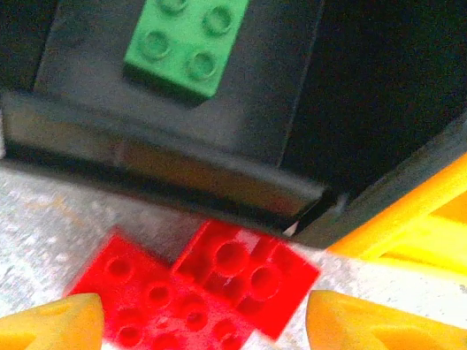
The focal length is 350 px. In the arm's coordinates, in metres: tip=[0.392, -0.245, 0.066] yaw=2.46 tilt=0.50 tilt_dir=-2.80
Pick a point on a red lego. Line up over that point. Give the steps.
Red lego: at (245, 268)
Going straight down, the gripper lands at: (181, 280)
Error right in the picture ≈ 0.024 m
Error up in the picture ≈ 0.003 m
Picture right, in the arm's axes = (cos(yaw), sin(yaw)) = (cos(2.46), sin(2.46)) = (-0.777, 0.630)
Picture up, in the arm's axes = (-sin(yaw), cos(yaw)) = (-0.630, -0.777)
Move = error right × picture right + error up × picture up = 0.024 × (-0.777, 0.630) + 0.003 × (-0.630, -0.777) = (-0.021, 0.013) m
Goal = tip + move = (0.392, -0.245) + (-0.021, 0.013) = (0.371, -0.232) m
Distance to move = √((-0.021)² + 0.013²) = 0.025 m
Already lined up (within 0.02 m)? 0.025 ≥ 0.02, so no
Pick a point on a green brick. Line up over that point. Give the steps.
Green brick: at (190, 20)
Going straight down, the gripper lands at: (181, 280)
Error right in the picture ≈ 0.002 m
Error up in the picture ≈ 0.087 m
Picture right, in the arm's axes = (cos(yaw), sin(yaw)) = (cos(2.46), sin(2.46)) = (-0.777, 0.630)
Picture up, in the arm's axes = (-sin(yaw), cos(yaw)) = (-0.630, -0.777)
Move = error right × picture right + error up × picture up = 0.002 × (-0.777, 0.630) + 0.087 × (-0.630, -0.777) = (-0.056, -0.066) m
Goal = tip + move = (0.392, -0.245) + (-0.056, -0.066) = (0.336, -0.311) m
Distance to move = √((-0.056)² + (-0.066)²) = 0.087 m
Already lined up (within 0.02 m)? 0.087 ≥ 0.02, so no
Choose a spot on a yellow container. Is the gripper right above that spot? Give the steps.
Yellow container: at (426, 232)
Going straight down, the gripper lands at: (181, 280)
Error right in the picture ≈ 0.077 m
Error up in the picture ≈ 0.016 m
Picture right, in the arm's axes = (cos(yaw), sin(yaw)) = (cos(2.46), sin(2.46)) = (-0.777, 0.630)
Picture up, in the arm's axes = (-sin(yaw), cos(yaw)) = (-0.630, -0.777)
Move = error right × picture right + error up × picture up = 0.077 × (-0.777, 0.630) + 0.016 × (-0.630, -0.777) = (-0.070, 0.036) m
Goal = tip + move = (0.392, -0.245) + (-0.070, 0.036) = (0.322, -0.209) m
Distance to move = √((-0.070)² + 0.036²) = 0.079 m
Lined up (within 0.02 m)? 0.079 ≥ 0.02, so no
